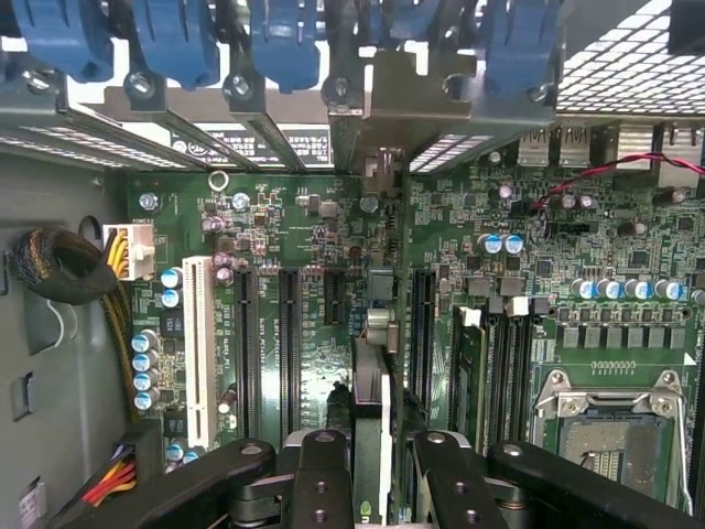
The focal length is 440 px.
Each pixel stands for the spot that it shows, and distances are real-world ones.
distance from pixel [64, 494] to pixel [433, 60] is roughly 0.198 meters
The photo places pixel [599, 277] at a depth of 0.205 meters.
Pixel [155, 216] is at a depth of 0.197 meters.
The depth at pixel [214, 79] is 0.083 meters.
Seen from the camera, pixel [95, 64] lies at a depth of 0.080 meters.
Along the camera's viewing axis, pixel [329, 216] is 0.198 meters out.
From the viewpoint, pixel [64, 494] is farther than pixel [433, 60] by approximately 0.079 meters.
